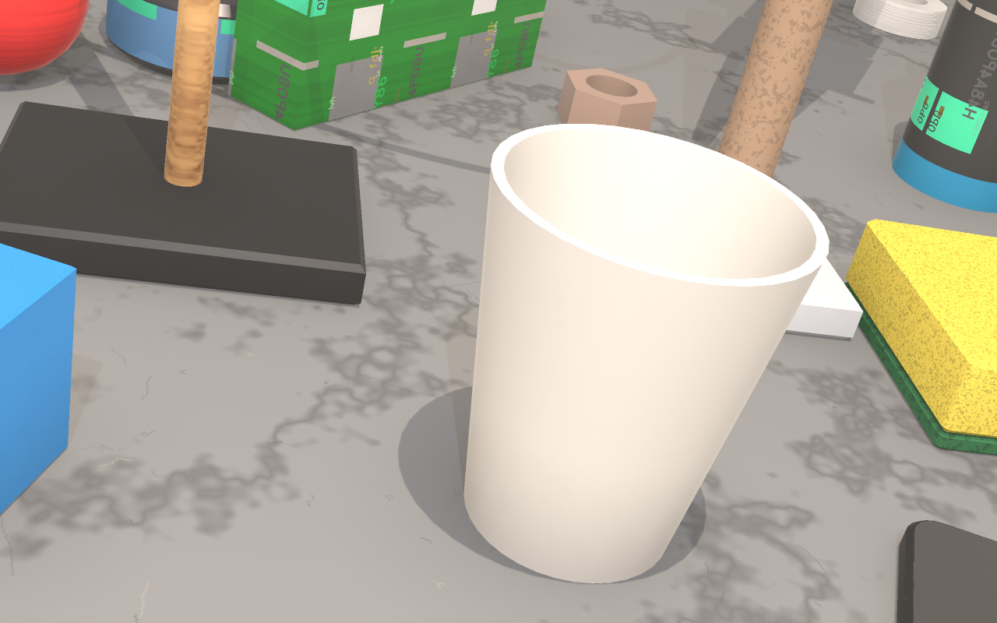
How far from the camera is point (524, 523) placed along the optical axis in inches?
12.44

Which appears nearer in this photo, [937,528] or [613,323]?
[613,323]

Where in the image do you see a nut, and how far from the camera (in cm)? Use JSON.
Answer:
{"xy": [606, 100], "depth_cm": 56.8}

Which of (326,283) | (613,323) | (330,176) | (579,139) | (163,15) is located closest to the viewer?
(613,323)

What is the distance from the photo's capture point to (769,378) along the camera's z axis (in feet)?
1.41

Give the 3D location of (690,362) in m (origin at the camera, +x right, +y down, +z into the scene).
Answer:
(0.042, 0.011, 0.280)

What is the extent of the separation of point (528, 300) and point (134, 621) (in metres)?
0.11

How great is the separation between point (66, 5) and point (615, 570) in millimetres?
311

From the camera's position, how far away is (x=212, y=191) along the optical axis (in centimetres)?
42.9

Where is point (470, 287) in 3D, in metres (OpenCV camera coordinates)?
(-0.010, -0.008, 0.440)

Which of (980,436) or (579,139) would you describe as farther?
(980,436)

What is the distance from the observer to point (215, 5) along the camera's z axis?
400mm

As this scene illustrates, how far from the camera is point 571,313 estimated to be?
27.7cm

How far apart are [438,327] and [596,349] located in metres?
0.14

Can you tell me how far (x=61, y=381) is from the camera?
1.018 ft

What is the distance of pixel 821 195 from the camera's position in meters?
0.58

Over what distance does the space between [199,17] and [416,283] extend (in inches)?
4.34

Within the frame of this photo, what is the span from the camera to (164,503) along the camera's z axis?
1.037ft
